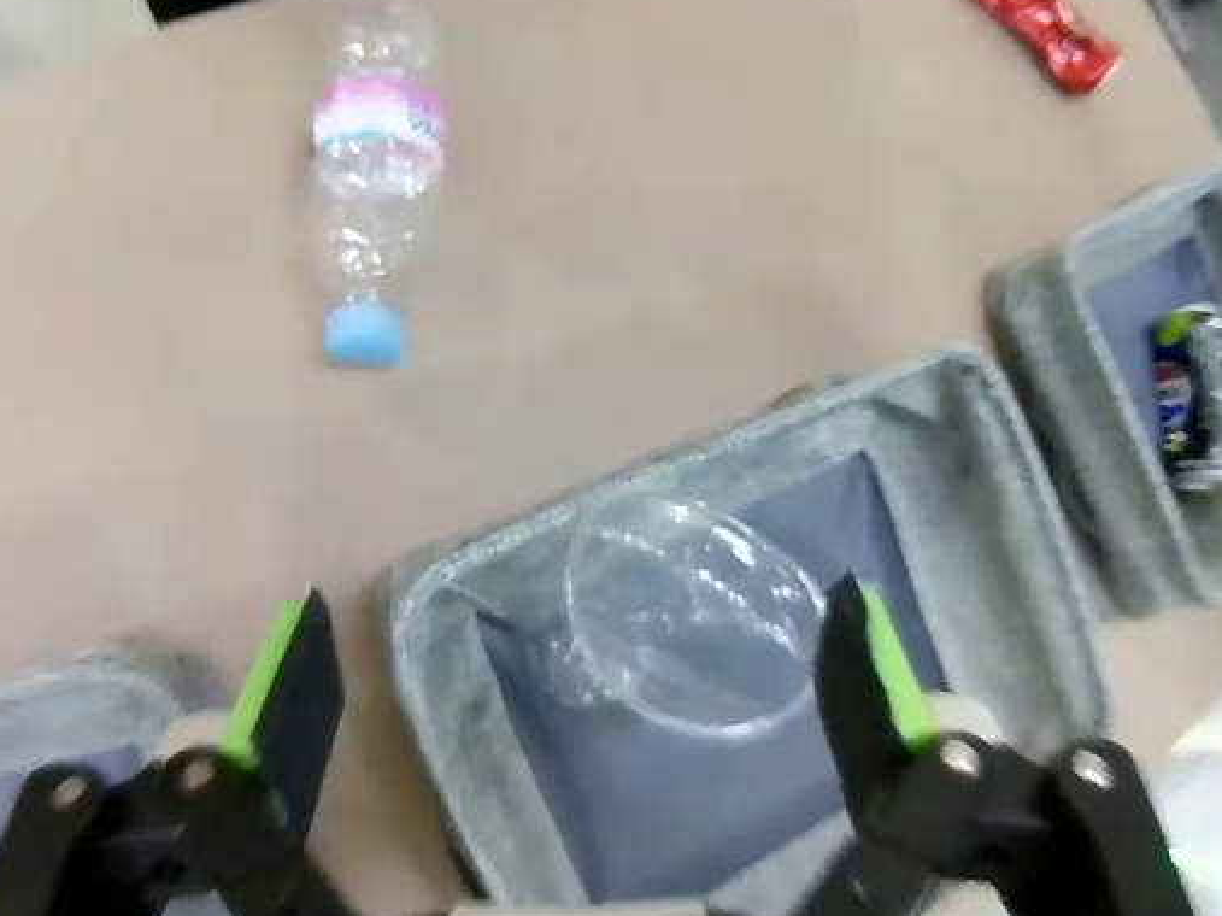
In reality, the bottle is 2 inches wide.
The distance between the lens and the bottle is 14 inches.
